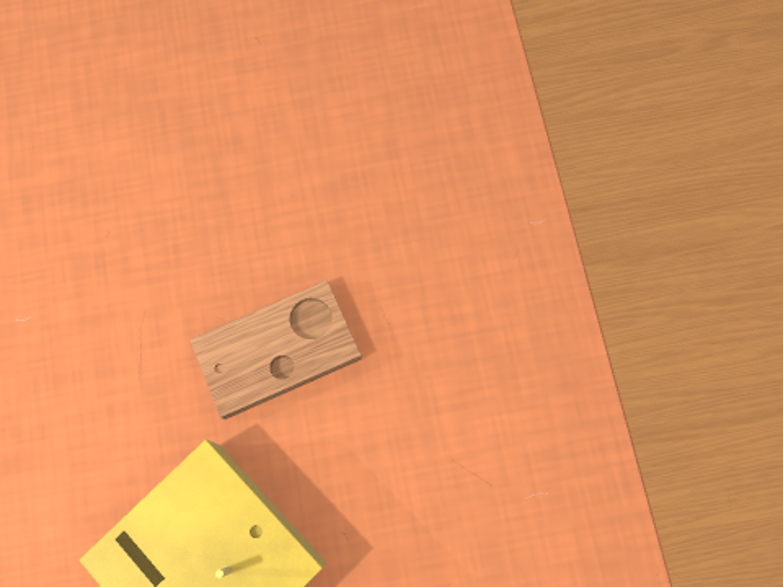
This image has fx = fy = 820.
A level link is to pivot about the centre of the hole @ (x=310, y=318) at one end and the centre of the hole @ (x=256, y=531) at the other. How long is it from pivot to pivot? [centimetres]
14.8cm.
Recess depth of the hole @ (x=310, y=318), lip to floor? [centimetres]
0.8cm.
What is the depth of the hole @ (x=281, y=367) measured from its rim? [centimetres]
1.0cm.
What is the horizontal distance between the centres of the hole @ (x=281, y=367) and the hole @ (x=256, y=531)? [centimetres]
11.0cm.
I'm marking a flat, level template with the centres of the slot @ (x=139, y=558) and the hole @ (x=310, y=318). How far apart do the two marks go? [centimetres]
19.1cm.
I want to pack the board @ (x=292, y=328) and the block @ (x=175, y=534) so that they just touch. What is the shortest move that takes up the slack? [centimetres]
1.8cm.
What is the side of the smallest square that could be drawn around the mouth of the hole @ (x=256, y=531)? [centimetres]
0.8cm.
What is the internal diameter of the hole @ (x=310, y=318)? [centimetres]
3.0cm.
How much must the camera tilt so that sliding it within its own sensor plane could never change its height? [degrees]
15 deg.
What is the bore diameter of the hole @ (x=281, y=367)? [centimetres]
1.7cm.
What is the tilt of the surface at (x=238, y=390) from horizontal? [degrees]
0 deg.
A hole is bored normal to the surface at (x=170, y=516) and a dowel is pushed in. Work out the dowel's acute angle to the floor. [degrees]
90 deg.
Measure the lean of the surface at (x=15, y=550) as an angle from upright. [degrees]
90 deg.
